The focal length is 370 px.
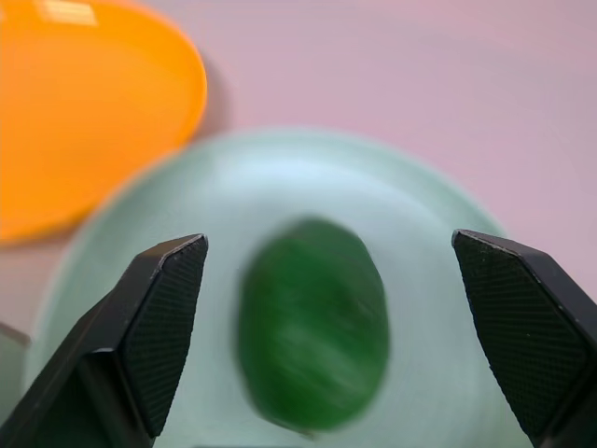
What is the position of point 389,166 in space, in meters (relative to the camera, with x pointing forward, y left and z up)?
(0.203, -0.053, 0.031)

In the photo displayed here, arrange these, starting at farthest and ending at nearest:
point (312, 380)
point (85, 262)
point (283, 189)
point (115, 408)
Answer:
point (283, 189), point (85, 262), point (312, 380), point (115, 408)

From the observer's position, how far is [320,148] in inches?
8.07

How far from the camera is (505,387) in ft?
0.255

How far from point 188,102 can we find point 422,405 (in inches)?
7.79

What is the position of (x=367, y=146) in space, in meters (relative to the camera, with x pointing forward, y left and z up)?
(0.206, -0.041, 0.043)

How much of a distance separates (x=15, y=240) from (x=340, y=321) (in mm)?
141

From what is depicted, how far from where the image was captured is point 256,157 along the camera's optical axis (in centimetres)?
19.5

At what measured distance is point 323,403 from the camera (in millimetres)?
115

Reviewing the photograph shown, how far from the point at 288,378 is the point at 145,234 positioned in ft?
0.298

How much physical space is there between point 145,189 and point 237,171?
46 mm

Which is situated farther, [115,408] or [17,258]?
[17,258]

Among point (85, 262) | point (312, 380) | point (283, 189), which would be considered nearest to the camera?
point (312, 380)

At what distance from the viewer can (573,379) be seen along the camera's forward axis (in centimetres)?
6.1

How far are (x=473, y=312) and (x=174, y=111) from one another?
195 mm

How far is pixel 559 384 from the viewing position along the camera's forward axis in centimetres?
6.4

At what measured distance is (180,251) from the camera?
0.083 meters

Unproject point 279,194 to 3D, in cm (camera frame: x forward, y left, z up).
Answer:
(19.2, 0.8, 1.5)

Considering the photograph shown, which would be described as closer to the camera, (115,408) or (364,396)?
(115,408)

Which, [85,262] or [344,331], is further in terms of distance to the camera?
[85,262]

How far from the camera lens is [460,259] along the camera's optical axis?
0.323ft

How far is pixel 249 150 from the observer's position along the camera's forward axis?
0.195 meters

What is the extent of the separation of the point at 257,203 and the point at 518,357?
0.443 feet
